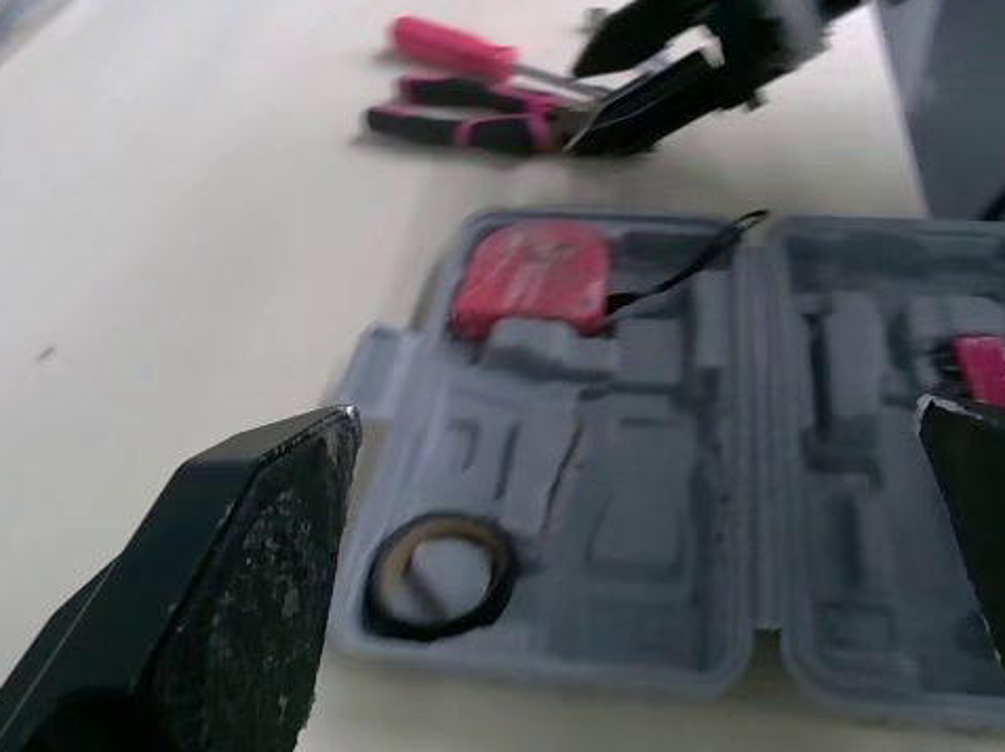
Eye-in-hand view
true width of the black tape roll: 1.6 in
the tool case at (704, 475) depth estimate: 10.3 in
the black tape roll observed depth: 9.4 in
